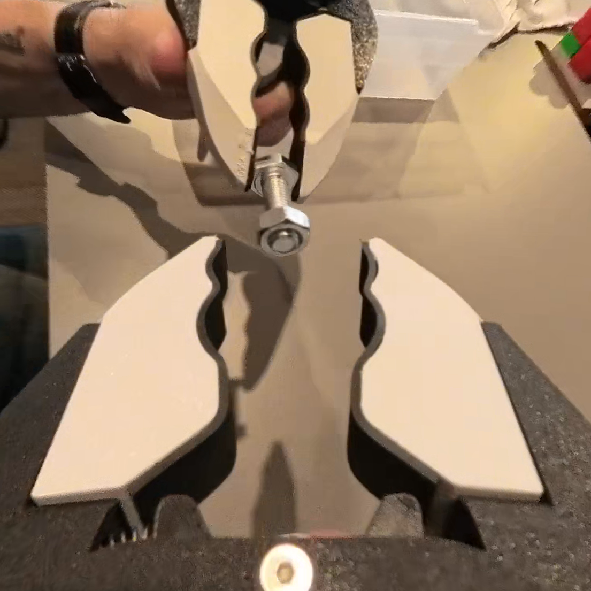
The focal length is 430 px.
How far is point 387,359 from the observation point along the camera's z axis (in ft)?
0.276

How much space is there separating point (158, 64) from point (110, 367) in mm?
132

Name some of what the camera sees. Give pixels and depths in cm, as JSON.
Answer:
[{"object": "bolt", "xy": [275, 186], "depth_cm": 15.0}, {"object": "nut", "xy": [284, 231], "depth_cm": 13.8}, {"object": "tabletop", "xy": [481, 256], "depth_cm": 39.5}]

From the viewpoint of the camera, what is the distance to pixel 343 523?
28.6cm

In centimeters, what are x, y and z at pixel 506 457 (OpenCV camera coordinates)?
(3.2, 2.4, 6.8)

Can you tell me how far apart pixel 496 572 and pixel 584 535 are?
0.054ft

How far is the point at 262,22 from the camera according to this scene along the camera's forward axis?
6.63 inches

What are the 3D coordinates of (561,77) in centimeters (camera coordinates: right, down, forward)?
(34.3, -28.3, 53.3)

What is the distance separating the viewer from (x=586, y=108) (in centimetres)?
52.3

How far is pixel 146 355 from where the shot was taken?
85 mm

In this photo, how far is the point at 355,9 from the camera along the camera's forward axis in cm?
19.2

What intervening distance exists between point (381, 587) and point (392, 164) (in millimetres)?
401

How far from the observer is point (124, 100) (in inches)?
10.20

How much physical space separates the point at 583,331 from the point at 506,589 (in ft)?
1.374

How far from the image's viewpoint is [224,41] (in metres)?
0.159
